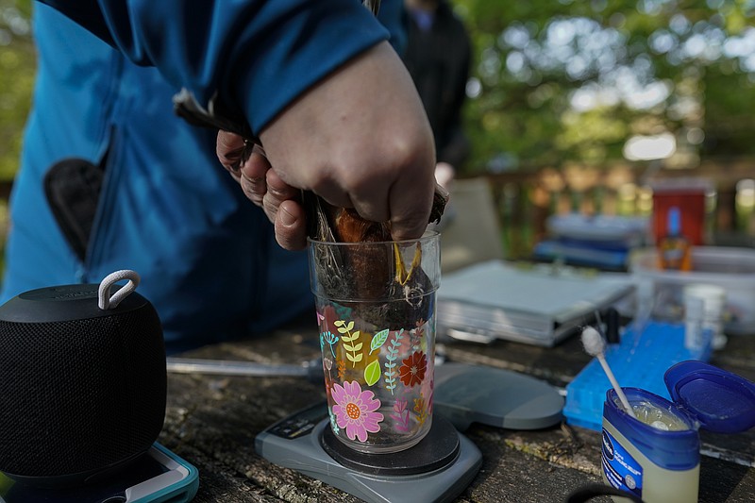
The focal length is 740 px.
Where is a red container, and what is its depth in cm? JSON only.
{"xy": [685, 205], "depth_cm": 120.0}
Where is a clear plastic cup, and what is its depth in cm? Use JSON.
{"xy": [377, 338], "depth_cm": 49.0}
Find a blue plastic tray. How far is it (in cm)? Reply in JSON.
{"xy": [628, 371], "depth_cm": 60.4}
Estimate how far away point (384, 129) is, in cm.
37.5
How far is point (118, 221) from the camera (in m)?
0.769
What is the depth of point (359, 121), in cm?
37.5
